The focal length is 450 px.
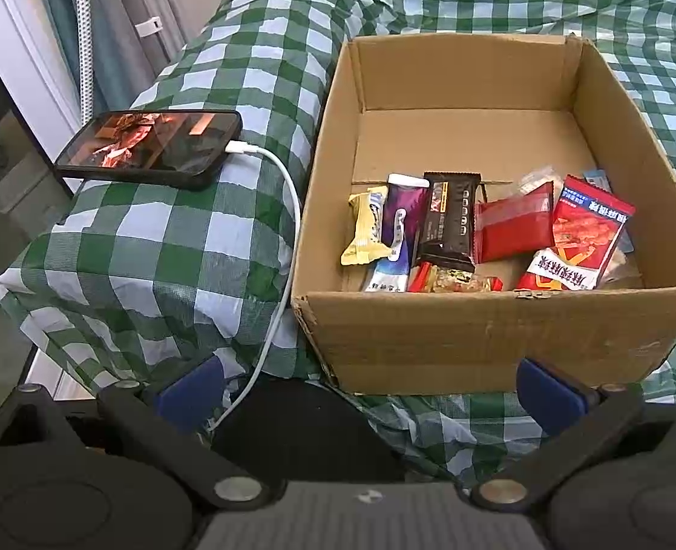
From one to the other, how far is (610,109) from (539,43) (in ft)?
0.371

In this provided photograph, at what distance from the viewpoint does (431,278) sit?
0.363 meters

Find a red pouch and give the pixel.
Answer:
[515, 220]

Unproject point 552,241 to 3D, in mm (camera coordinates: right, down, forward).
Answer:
(166, -24, 321)

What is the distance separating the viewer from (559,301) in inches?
9.13

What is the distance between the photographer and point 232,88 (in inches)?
14.39

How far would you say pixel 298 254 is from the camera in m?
0.280

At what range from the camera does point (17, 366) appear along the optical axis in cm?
84.9

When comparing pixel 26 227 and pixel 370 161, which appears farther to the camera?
pixel 26 227

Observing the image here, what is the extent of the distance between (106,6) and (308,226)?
2.326 ft

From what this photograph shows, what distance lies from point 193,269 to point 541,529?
0.250 metres

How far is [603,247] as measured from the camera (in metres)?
0.305

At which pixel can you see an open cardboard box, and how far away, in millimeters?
(507, 335), 264 millimeters

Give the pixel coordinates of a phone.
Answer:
(149, 148)

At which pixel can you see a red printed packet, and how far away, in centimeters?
(585, 232), 31.3 centimeters

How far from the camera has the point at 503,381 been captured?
1.031 feet

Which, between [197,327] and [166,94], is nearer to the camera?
[197,327]

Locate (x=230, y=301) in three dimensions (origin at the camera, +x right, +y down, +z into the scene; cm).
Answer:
(-6.7, 1.7, 27.5)

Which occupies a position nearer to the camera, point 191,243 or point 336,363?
point 191,243

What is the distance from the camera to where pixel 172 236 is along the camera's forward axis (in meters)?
0.274

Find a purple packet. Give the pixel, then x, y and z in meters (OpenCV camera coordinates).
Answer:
[403,216], at (0.058, -0.052, 0.396)

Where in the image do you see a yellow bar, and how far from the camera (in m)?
[365, 226], 0.362 m

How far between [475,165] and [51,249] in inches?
15.67
